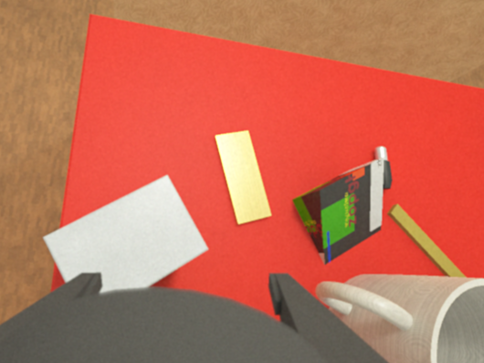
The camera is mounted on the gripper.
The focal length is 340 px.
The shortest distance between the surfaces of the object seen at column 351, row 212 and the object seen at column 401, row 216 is 0.5 inches.
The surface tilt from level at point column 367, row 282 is 88 degrees.
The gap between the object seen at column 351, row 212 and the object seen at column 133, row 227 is 3.8 inches.
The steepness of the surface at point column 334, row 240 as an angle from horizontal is 36 degrees.
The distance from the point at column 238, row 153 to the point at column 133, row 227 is 5.0 inches.
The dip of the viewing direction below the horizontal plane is 68 degrees.
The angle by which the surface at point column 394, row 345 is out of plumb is 1 degree.
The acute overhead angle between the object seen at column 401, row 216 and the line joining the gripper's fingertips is 45 degrees.
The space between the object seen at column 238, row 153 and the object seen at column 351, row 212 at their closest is 0.9 inches.
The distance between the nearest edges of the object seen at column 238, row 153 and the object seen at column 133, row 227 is 1.8 inches.
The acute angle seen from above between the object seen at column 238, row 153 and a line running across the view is 75 degrees.
